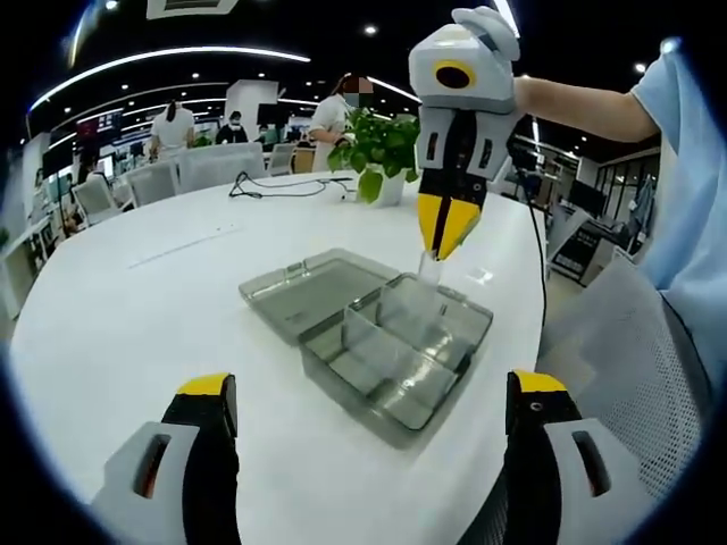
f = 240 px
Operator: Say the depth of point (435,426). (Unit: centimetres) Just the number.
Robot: 16.2
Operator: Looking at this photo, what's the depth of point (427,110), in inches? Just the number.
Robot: 6.5
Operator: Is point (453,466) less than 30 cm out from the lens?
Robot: yes
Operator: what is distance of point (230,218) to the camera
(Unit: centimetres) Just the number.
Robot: 51.0
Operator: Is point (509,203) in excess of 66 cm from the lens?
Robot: yes
